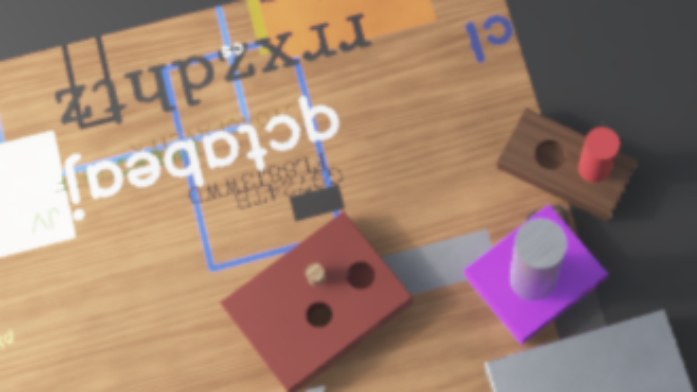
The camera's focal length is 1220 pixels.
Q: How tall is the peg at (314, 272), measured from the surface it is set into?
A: about 1.0 cm
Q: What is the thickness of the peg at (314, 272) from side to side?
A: about 1.0 cm
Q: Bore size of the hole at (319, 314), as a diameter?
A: about 1.5 cm
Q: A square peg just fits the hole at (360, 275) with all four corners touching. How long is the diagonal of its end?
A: about 1.6 cm
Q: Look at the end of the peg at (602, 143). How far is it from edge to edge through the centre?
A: about 1.8 cm
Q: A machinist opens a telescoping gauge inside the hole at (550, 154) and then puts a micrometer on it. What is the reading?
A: about 1.8 cm
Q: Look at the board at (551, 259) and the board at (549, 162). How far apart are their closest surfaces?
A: about 1.0 cm
